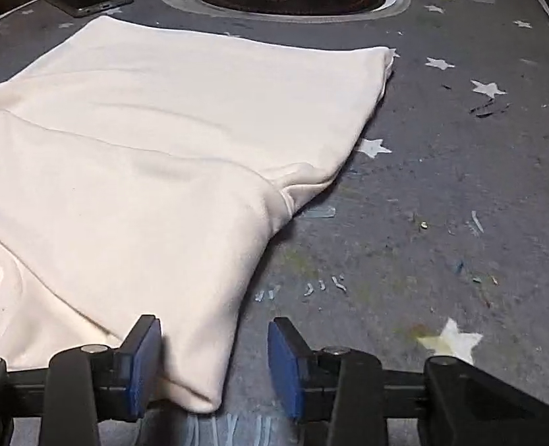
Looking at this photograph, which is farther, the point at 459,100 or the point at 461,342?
the point at 459,100

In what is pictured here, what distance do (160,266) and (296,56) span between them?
235 millimetres

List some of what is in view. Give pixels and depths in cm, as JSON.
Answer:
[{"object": "cream garment", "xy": [147, 163], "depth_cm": 24.9}, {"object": "star-patterned tabletop", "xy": [509, 163], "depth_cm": 28.3}]

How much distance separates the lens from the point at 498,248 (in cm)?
22.7

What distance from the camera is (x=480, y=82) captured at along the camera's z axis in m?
0.37

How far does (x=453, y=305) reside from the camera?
201 mm

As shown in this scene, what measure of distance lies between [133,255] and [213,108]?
139 mm

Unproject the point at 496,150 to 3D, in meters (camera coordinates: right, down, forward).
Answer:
(0.145, -0.045, 0.292)

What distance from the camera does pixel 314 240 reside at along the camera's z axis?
0.23 meters

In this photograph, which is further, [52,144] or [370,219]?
[52,144]

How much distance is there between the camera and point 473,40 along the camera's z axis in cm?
44.5

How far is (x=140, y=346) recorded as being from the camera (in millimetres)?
109

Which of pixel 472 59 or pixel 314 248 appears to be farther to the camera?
pixel 472 59

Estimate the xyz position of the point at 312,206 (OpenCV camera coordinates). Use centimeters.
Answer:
(1.9, -0.8, 24.7)

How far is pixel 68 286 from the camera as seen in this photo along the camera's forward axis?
0.19 m

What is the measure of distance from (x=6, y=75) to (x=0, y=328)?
31.2cm

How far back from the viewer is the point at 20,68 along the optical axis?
39.2cm

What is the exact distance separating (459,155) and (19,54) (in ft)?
1.35
